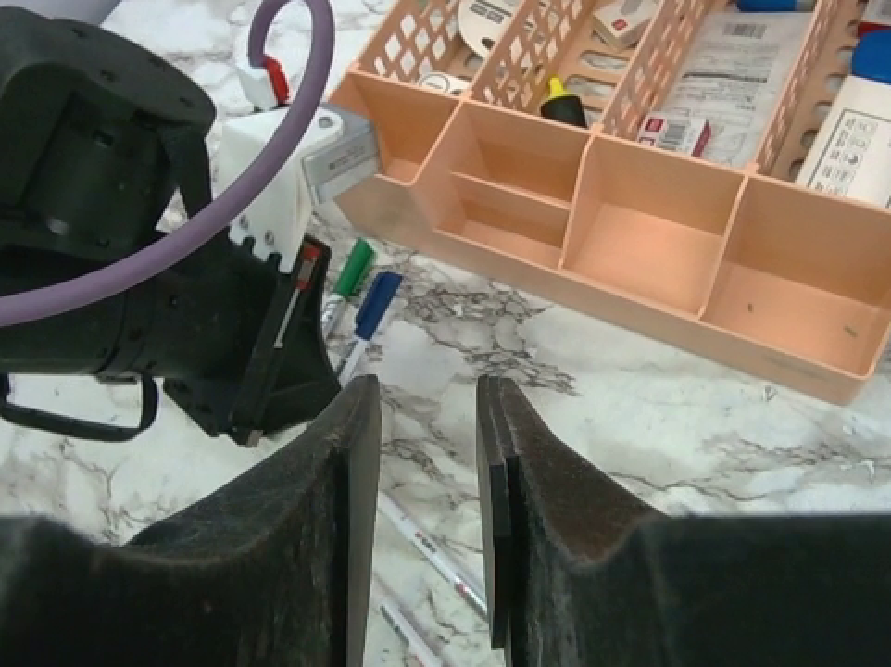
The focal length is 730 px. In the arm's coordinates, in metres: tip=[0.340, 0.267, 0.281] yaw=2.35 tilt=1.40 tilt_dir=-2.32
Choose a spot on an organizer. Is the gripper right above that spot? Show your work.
Organizer: at (758, 273)
Where the gripper would land: (568, 581)
Gap right in the picture ~ 0.122 m
Gap up in the picture ~ 0.159 m
Picture right, in the arm's axes = (cos(yaw), sin(yaw)) = (cos(2.35), sin(2.35)) = (-0.703, 0.711)
Picture up, in the arm's axes = (-sin(yaw), cos(yaw)) = (-0.711, -0.703)
Move = gap right * picture right + gap up * picture up = 0.122 * (-0.703, 0.711) + 0.159 * (-0.711, -0.703) = (-0.199, -0.025) m
Target = tip + move = (0.340, 0.267) + (-0.199, -0.025) = (0.141, 0.242) m
Length of the move = sqrt((-0.199)**2 + (-0.025)**2) = 0.201 m
Lined up (within 0.02 m)? 0.201 >= 0.02, so no
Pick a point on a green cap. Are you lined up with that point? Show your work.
Green cap: at (358, 264)
Where the gripper would land: (568, 581)
Gap right in the picture ~ -0.119 m
Gap up in the picture ~ 0.198 m
Picture right, in the arm's axes = (cos(yaw), sin(yaw)) = (cos(2.35), sin(2.35)) = (-0.703, 0.711)
Picture up, in the arm's axes = (-sin(yaw), cos(yaw)) = (-0.711, -0.703)
Move = gap right * picture right + gap up * picture up = -0.119 * (-0.703, 0.711) + 0.198 * (-0.711, -0.703) = (-0.057, -0.224) m
Target = tip + move = (0.340, 0.267) + (-0.057, -0.224) = (0.283, 0.043) m
Length of the move = sqrt((-0.057)**2 + (-0.224)**2) = 0.231 m
Lined up (within 0.02 m)? 0.231 >= 0.02, so no
